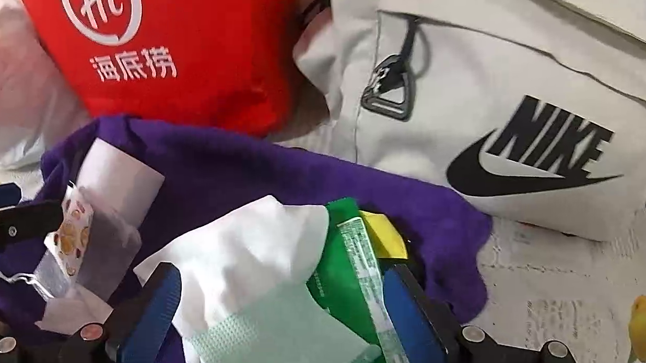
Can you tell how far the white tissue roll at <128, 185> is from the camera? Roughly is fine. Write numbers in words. Two hundred fourteen millimetres.
